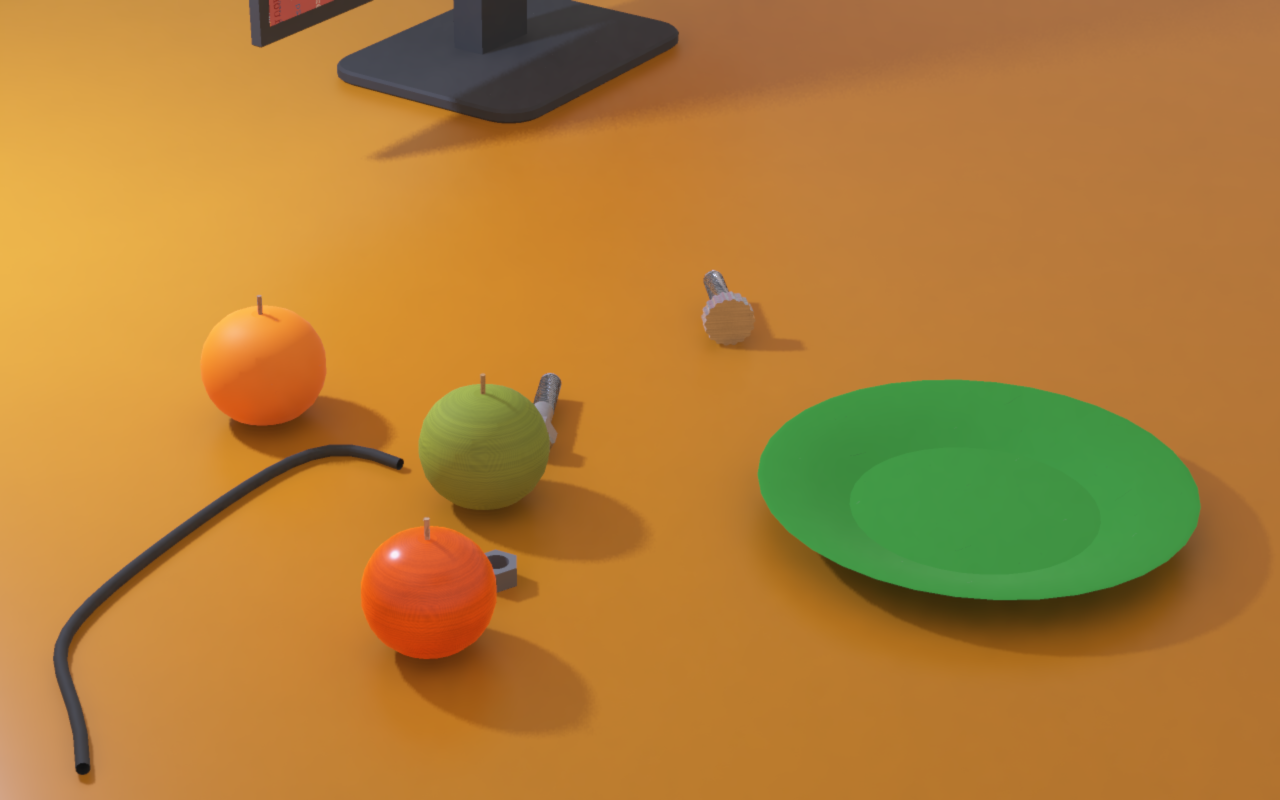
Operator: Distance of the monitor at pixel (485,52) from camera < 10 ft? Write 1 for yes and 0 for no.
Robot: 1
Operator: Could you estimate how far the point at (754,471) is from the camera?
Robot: 4.0 ft
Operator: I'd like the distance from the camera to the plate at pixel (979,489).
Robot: 4.0 ft
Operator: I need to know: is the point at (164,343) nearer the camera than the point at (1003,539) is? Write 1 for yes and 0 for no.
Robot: 0
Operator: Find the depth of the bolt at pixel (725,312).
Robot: 4.4 ft
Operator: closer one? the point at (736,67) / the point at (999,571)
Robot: The point at (999,571)
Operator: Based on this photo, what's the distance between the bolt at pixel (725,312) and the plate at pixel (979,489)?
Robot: 0.7 ft
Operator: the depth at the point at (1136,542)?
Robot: 3.8 ft
